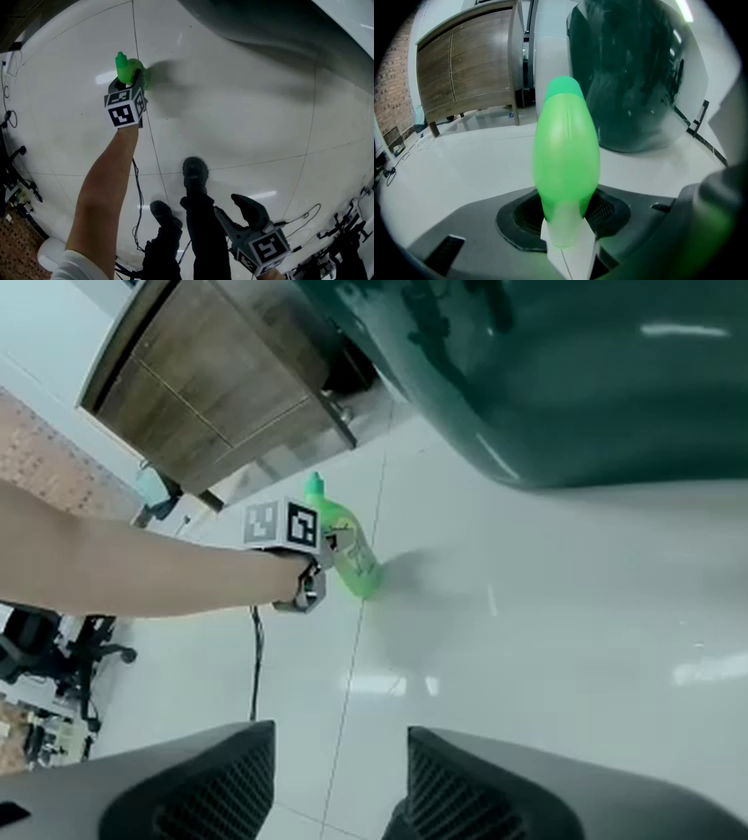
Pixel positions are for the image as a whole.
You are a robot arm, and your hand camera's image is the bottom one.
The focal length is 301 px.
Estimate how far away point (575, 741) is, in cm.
28.2
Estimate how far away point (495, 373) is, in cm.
29.4
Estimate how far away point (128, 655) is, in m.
1.092
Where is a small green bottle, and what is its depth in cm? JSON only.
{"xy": [356, 560], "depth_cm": 50.6}
